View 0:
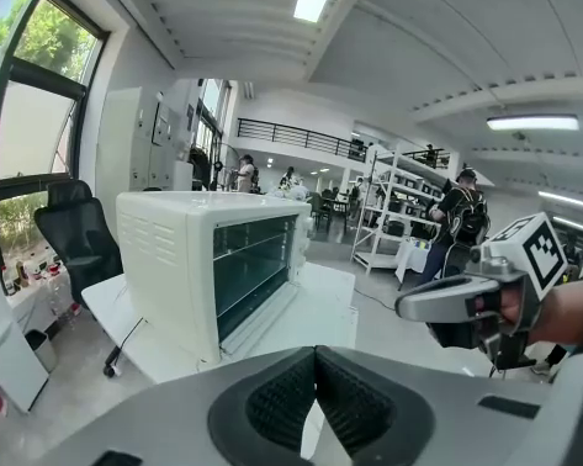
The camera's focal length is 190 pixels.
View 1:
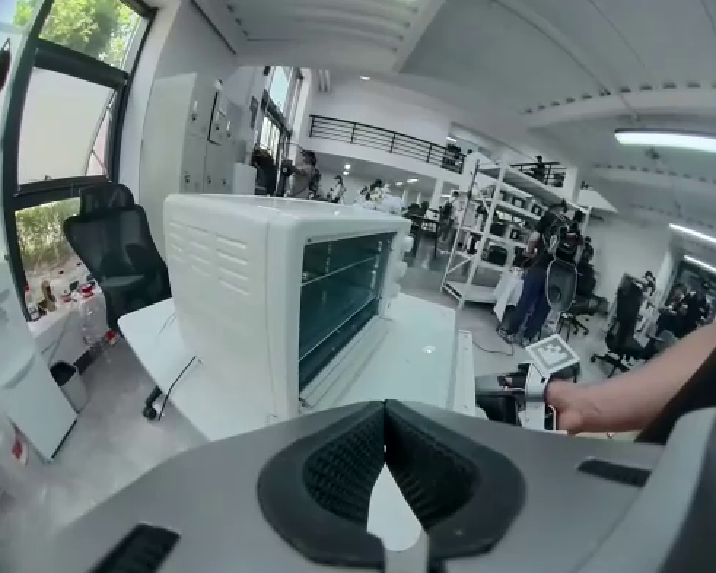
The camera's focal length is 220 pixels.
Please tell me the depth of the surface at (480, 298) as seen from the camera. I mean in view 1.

9 feet.

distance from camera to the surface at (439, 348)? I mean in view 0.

4 feet.

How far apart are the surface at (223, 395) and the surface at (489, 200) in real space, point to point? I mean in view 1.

10 feet.

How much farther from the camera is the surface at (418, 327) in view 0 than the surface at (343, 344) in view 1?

4 feet.

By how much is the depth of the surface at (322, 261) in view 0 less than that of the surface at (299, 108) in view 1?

9 feet.

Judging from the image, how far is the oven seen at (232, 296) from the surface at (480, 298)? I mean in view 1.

10 feet.

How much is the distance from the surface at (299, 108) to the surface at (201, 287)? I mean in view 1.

25 feet.

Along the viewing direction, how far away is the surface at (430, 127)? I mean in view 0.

9 feet.

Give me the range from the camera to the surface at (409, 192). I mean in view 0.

9 feet.

